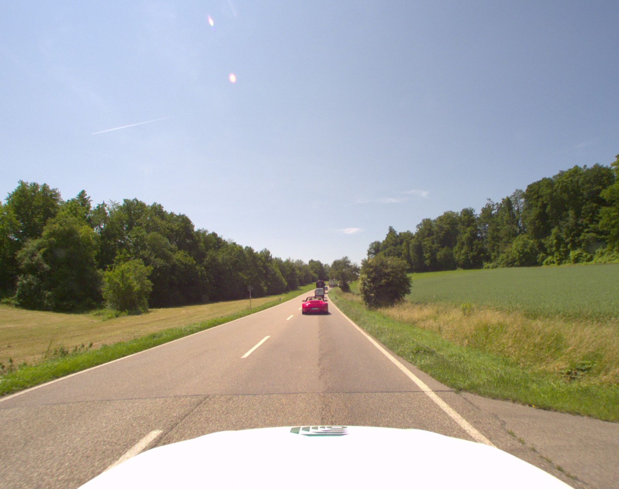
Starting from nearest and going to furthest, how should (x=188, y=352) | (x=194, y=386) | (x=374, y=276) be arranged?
(x=194, y=386)
(x=188, y=352)
(x=374, y=276)

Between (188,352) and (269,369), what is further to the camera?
(188,352)

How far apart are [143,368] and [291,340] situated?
15.3ft

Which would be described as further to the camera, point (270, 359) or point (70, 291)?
point (70, 291)

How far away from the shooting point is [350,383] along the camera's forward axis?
5634 mm

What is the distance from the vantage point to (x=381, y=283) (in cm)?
3268

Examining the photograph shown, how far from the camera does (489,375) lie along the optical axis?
5716mm

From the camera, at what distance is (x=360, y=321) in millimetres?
16914

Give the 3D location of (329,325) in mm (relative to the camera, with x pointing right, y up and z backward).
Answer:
(963, -3793, -16265)

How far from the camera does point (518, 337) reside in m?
10.3

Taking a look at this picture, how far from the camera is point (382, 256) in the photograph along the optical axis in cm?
3636

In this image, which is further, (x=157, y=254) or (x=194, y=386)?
(x=157, y=254)

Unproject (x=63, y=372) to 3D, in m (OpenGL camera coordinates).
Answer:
(-5.37, -2.75, -7.47)

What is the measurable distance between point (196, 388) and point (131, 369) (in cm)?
295

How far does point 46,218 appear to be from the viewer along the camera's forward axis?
66.7 metres

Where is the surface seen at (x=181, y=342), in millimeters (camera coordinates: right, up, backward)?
(-4493, -3401, -12078)

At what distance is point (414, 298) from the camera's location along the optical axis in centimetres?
4128

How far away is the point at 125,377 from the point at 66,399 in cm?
138

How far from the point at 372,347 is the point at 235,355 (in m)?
3.75

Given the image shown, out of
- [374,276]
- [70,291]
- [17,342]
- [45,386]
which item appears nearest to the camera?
[45,386]

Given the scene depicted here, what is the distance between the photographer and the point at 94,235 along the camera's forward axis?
64.0 meters

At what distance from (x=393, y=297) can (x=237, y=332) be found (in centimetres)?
2224

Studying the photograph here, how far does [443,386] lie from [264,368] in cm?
353
